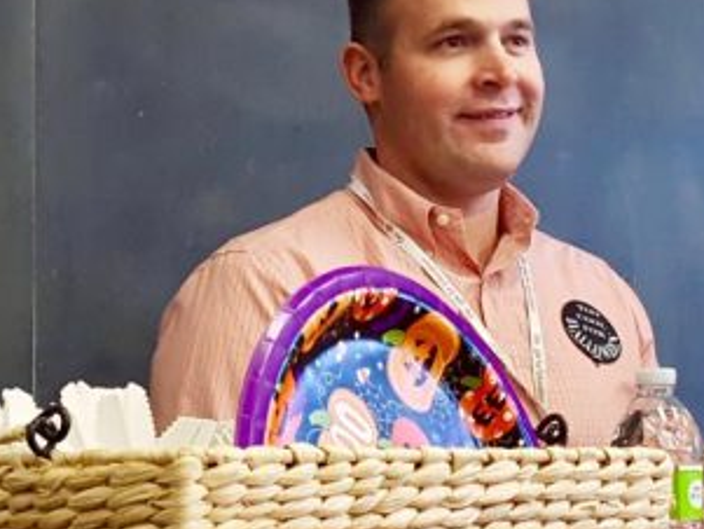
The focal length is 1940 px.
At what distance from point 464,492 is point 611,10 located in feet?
7.77

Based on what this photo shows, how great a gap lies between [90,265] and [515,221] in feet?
1.81

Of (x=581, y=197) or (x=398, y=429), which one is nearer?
(x=398, y=429)

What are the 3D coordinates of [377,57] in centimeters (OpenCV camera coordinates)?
(3, -25, 237)

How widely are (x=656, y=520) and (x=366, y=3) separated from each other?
159 centimetres

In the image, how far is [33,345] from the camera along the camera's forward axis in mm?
2448

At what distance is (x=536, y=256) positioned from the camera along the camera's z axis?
243cm

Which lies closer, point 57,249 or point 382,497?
point 382,497

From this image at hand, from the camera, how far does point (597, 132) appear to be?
3033 millimetres

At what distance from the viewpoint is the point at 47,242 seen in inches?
97.0

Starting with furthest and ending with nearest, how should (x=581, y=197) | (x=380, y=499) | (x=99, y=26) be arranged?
(x=581, y=197) → (x=99, y=26) → (x=380, y=499)

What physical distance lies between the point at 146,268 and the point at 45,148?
0.20 m

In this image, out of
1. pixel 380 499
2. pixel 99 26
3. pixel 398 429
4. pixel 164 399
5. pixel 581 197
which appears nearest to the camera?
pixel 380 499

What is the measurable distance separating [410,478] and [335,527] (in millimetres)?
41

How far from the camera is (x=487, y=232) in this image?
238cm

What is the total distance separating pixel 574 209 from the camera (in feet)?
9.83

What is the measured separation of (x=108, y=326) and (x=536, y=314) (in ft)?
1.86

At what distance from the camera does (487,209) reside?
2376 millimetres

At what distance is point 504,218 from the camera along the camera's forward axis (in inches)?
93.7

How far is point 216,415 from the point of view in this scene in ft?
6.40

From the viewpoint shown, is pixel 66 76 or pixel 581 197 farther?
pixel 581 197

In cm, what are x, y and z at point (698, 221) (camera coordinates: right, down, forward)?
(56, -7, 314)

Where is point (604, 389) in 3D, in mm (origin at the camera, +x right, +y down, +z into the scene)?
(301, 149, 2305)
